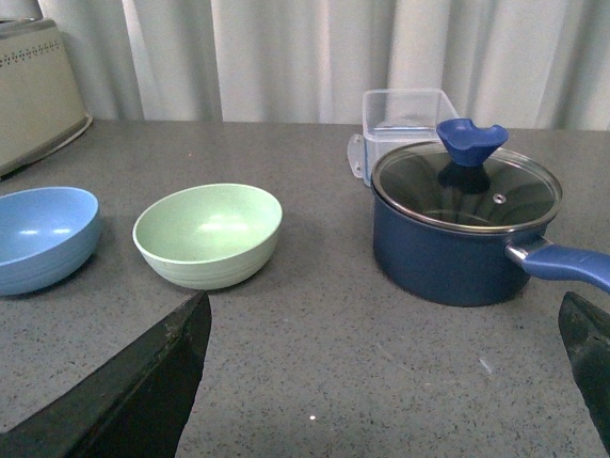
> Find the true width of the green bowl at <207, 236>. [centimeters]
12.4 centimeters
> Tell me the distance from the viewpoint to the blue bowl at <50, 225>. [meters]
0.446 meters
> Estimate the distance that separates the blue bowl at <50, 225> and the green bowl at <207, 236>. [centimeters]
16.7 centimeters
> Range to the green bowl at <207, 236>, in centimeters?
45.0 centimeters
